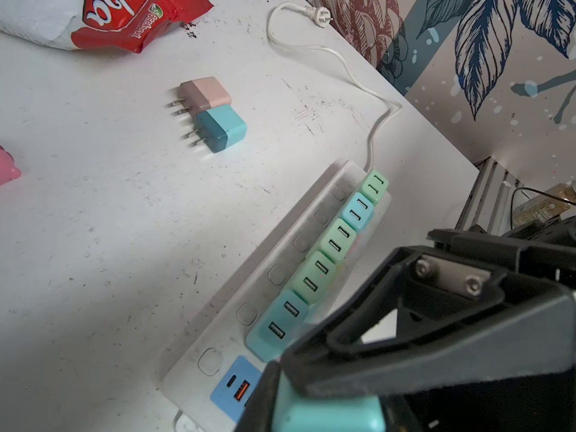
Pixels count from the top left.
Which is closer to the camera if you compare the spot at (32, 181) and the smooth teal plastic plug located at (328, 431)? Return JSON.

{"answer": "smooth teal plastic plug located at (328, 431)"}

Order the spot at (560, 174) and the spot at (455, 244) by distance to the camera: which is closest? Return JSON.

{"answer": "spot at (455, 244)"}

Camera-to-spot at (480, 86) range? Use centimetres. Return JSON.

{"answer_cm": 50.6}

Measure the spot at (32, 181) to the smooth teal plastic plug located at (328, 431), straight line. Use centimetres. Return JSON.

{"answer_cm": 32.4}

From where the camera stands, is the spot at (219, 8) or the spot at (194, 227) closer? Return JSON.

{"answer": "spot at (194, 227)"}

What's the camera's distance to the spot at (134, 423)? Use centimetres. Return JSON.

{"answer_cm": 23.2}

